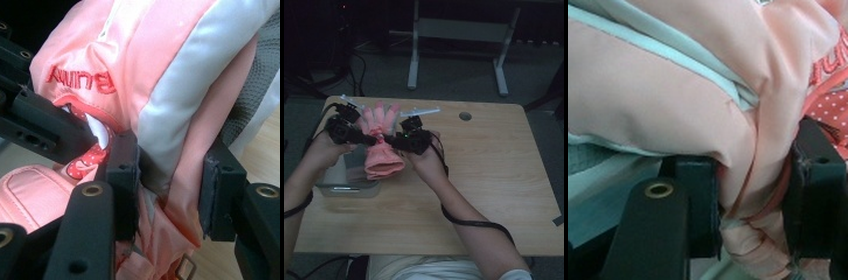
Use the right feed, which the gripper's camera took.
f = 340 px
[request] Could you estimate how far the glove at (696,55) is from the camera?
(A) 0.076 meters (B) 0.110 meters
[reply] A
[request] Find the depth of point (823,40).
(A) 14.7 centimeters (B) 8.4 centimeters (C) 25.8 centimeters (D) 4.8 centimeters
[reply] B
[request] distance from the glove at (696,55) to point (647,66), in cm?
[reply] 1.1 centimeters.
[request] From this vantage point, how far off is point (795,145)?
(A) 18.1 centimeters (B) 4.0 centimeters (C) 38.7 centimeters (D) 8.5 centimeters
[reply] D
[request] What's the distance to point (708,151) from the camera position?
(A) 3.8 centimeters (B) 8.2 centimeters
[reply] B
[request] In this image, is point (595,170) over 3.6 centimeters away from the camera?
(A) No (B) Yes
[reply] B
